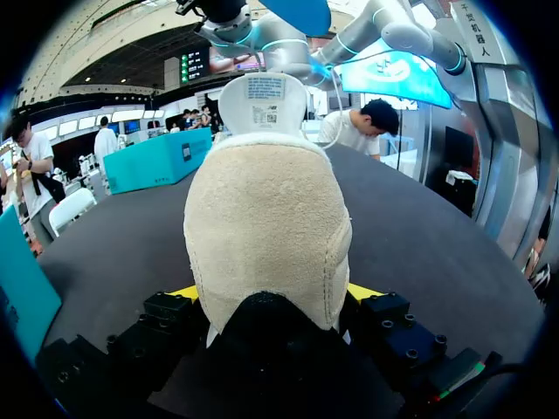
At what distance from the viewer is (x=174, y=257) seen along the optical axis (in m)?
0.185

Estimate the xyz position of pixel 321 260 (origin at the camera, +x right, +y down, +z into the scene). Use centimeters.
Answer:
(1.6, 1.7, 6.6)

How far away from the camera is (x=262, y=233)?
0.064m

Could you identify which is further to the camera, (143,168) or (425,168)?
(425,168)

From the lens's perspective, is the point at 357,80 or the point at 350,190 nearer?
the point at 350,190

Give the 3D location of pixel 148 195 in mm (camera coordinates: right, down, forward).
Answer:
(-329, -45, 385)

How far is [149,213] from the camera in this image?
11.57 inches

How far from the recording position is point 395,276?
0.143m

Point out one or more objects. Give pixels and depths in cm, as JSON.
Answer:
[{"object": "shoe", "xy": [266, 236], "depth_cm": 6.4}]

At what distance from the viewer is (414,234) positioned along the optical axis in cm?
19.5

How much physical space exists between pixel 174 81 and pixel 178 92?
520 millimetres

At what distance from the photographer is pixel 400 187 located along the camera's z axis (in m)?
0.342

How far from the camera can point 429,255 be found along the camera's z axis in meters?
0.156

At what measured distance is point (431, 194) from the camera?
0.304 metres

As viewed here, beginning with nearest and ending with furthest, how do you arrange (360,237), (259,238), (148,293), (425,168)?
(259,238)
(148,293)
(360,237)
(425,168)

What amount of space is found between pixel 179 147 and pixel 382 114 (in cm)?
101.9

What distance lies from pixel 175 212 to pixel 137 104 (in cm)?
783.8
